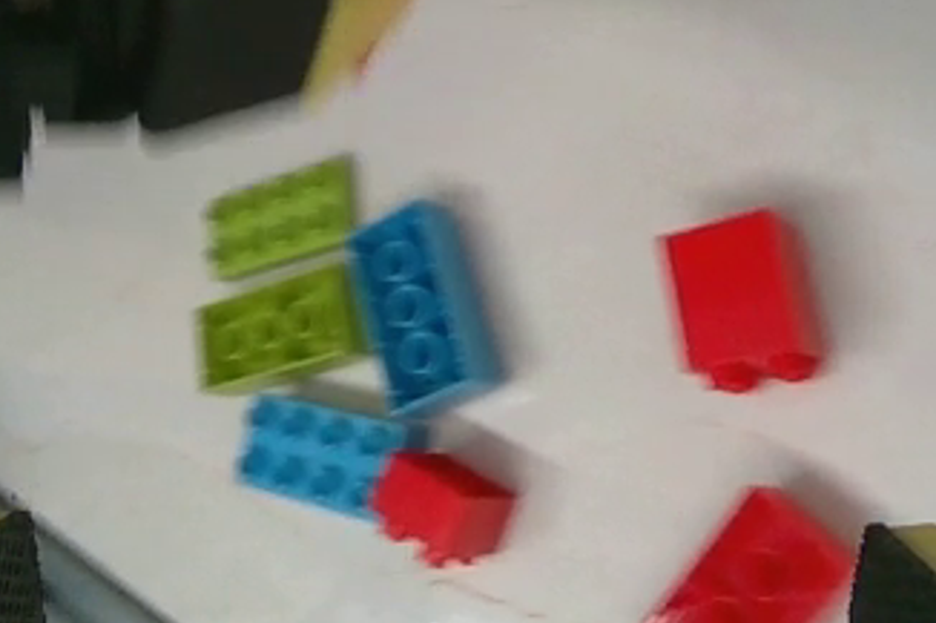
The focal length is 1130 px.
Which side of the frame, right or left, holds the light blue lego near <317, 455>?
left

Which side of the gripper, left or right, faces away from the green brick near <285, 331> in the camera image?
right

